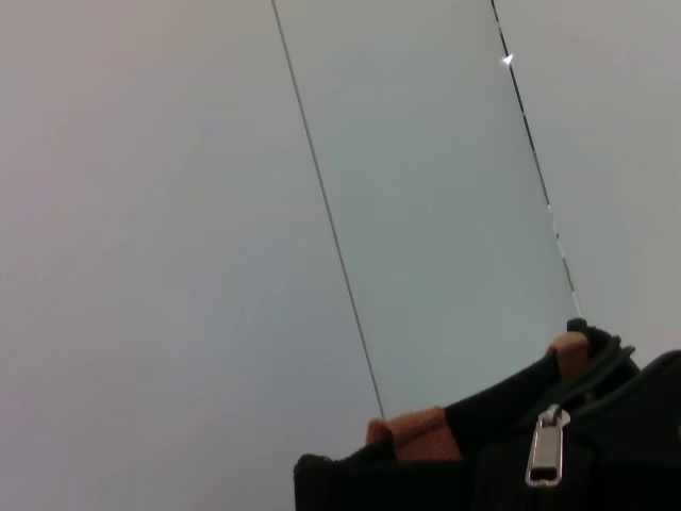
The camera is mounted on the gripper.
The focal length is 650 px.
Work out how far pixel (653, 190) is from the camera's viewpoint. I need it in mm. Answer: 752
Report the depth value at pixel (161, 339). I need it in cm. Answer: 41.7
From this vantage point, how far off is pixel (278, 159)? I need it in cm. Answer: 52.3
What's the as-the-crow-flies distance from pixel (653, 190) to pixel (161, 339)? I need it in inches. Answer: 23.6
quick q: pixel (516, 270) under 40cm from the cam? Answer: nope
